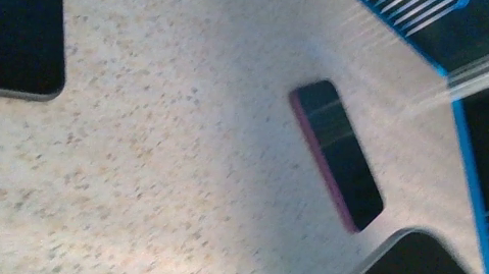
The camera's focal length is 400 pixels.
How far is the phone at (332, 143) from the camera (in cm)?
38.7
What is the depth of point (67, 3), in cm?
23.8
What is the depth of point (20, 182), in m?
0.194
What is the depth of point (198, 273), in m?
0.249
